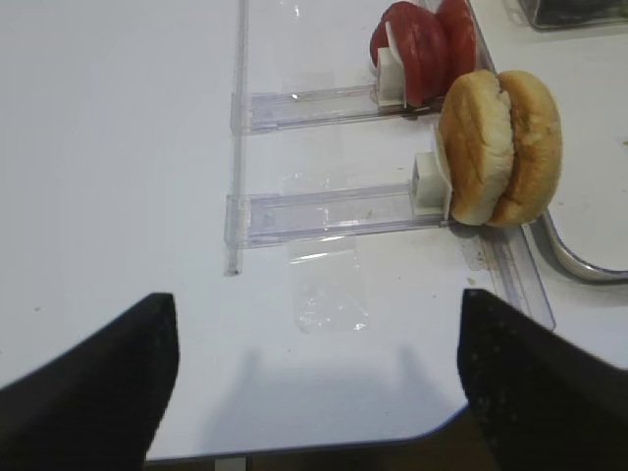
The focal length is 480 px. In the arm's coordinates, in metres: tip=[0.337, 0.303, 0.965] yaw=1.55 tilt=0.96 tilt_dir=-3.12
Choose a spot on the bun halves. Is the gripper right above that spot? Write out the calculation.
Bun halves: pixel (501, 148)
Going straight down, the gripper lands at: (335, 433)
Gap right in the picture ≈ 0.090 m
Gap up in the picture ≈ 0.117 m
Picture right, in the arm's axes = (cos(yaw), sin(yaw)) = (cos(1.55), sin(1.55)) = (0.021, 1.000)
Picture up, in the arm's axes = (-sin(yaw), cos(yaw)) = (-1.000, 0.021)
Move = gap right · picture right + gap up · picture up = 0.090 · (0.021, 1.000) + 0.117 · (-1.000, 0.021) = (-0.115, 0.092) m
Goal = tip + move = (0.337, 0.303) + (-0.115, 0.092) = (0.222, 0.395) m
Length of the move = √((-0.115)² + 0.092²) = 0.147 m
Lined up (within 0.02 m)? 0.147 ≥ 0.02, so no
